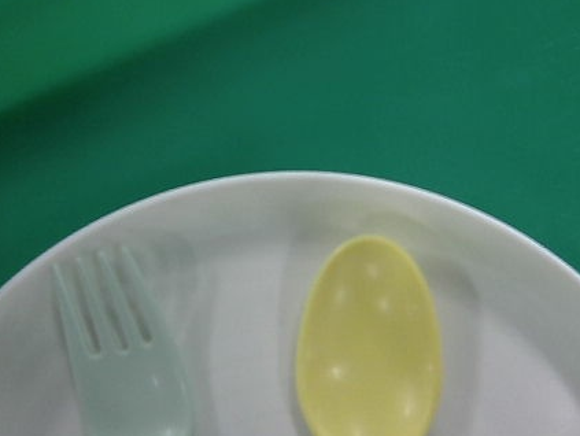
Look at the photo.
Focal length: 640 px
Prompt: How much distance separates the camera from the surface at (317, 305)?
Response: 147 mm.

Prompt: How much distance separates the camera from the surface at (292, 274)?
Response: 152 mm.

Prompt: How much distance separates the camera from the surface at (443, 395)?
Response: 149 mm.

Prompt: How much distance separates the camera from the surface at (283, 15)?
Response: 161 mm.

Prompt: How much distance separates the camera from the surface at (218, 435)?
Response: 153 mm.

Prompt: How much distance separates the camera from the surface at (318, 124)?
Response: 159 mm.

Prompt: From the camera, how far is the surface at (199, 76)?
Response: 161 mm.

Prompt: Please compute the straight-line distance between the surface at (443, 395) and the surface at (218, 435).
Response: 55 mm.

